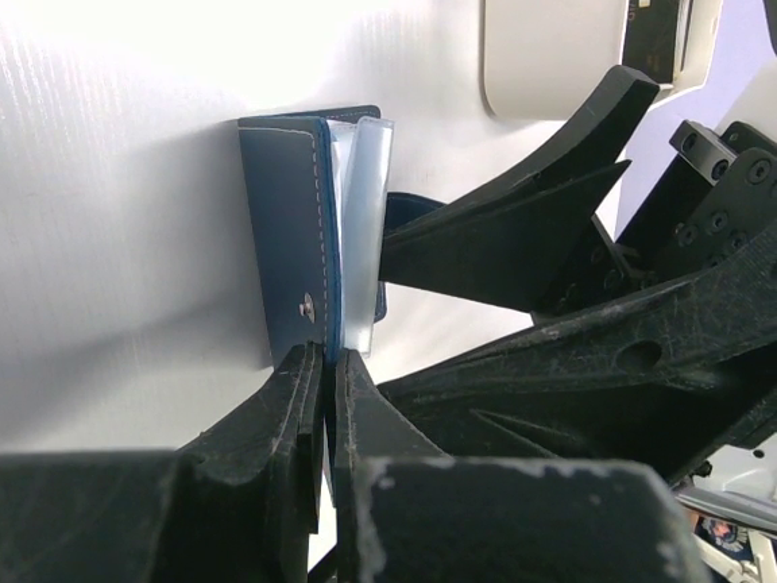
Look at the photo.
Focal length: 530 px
From the end effector fingertips to the navy cover @ (289, 224) it is 4.7 centimetres.
To grasp the white tray @ (547, 62), the jaws have to slide right.
The gripper's remaining advance to be level with the white tray @ (547, 62) is 19.8 centimetres.
